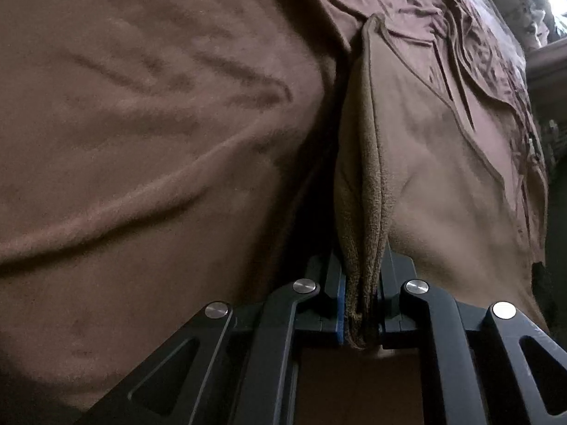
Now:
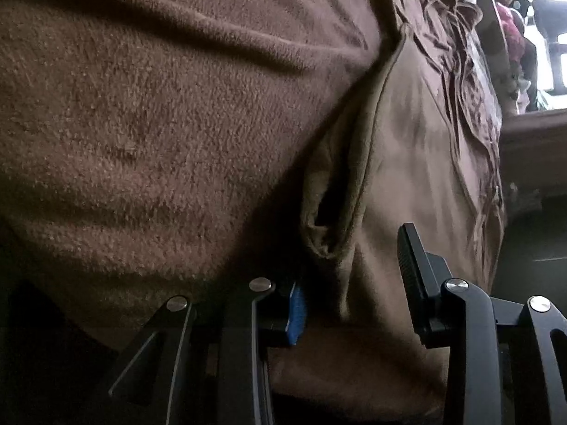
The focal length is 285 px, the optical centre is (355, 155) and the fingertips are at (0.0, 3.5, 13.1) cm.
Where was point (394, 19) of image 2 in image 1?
[334, 31]
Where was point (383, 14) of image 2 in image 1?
[319, 29]
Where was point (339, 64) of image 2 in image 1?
[246, 152]
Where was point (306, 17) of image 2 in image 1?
[185, 123]
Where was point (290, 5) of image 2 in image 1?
[159, 125]
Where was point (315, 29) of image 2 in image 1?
[202, 129]
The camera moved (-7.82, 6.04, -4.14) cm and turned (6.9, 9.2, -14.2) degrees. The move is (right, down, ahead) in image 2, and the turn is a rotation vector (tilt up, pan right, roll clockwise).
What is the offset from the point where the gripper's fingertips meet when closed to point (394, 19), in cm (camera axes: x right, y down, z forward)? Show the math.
Same point in image 1: (334, 31)
Lens distortion: large, but it has little effect on this depth
Without the rotation = (334, 31) rotated by (-6.9, -9.2, 14.2) degrees = (316, 61)
Disparity in x = 316 - 394 = -78 px
Pixels from centre = 316 - 355 = -39 px
Depth = (focal length · move right - pixels from centre · move ahead) / disparity = (285 · (-7.82) - (-39) · (-4.14)) / (-78) = (-2228.7 - 161.46) / (-78) = -2390.16 / (-78) = 30.6 cm
Right of the camera ≈ 4.6 cm
Down from the camera ≈ -16.1 cm
Offset = (right, down, depth) - fingertips = (4.6, -16.1, 30.6) - (0.0, 3.5, 13.1) = (4.6, -19.6, 17.5) cm
Between the fingers? no
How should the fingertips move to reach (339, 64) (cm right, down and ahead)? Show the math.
Same point in image 1: (246, 152)
Lens distortion: small
Without the rotation = (246, 152) rotated by (-6.9, -9.2, 14.2) degrees = (190, 152)
Disparity in x = 190 - 339 = -149 px
Pixels from centre = 190 - 355 = -165 px
Depth = (focal length · move right - pixels from centre · move ahead) / disparity = (285 · (-7.82) - (-165) · (-4.14)) / (-149) = (-2228.7 - 683.1) / (-149) = -2911.8 / (-149) = 19.5 cm
Right of the camera ≈ -1.2 cm
Down from the camera ≈ -6.5 cm
Offset = (right, down, depth) - fingertips = (-1.2, -6.5, 19.5) - (0.0, 3.5, 13.1) = (-1.2, -10.0, 6.4) cm
Between the fingers? no
